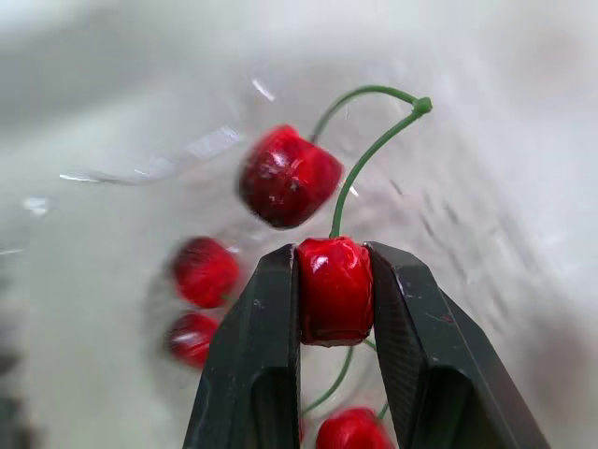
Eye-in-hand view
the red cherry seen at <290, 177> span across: 2.7 cm
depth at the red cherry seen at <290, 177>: 10.7 cm
